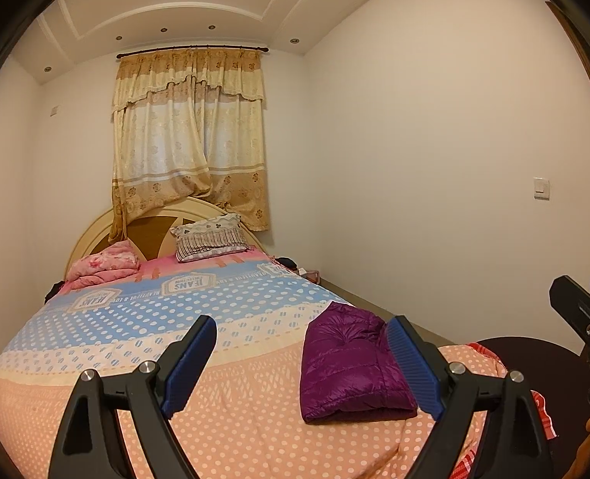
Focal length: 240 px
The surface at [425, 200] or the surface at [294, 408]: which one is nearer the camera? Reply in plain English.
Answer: Comparing how far the surface at [425, 200] and the surface at [294, 408] are from the camera, the nearer is the surface at [294, 408].
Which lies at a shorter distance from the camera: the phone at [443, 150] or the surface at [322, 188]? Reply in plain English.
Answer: This photo doesn't show any phone.
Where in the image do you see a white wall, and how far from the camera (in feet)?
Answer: [433, 179], 3.9 ft
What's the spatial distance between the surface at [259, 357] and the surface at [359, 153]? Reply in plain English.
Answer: A straight line from the surface at [259, 357] to the surface at [359, 153] would be 5.5 ft long.
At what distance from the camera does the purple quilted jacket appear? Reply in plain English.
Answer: Measured from the camera, the purple quilted jacket is 1.2 ft away.
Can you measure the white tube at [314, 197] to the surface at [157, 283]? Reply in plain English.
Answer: I don't see the white tube anywhere in the frame.
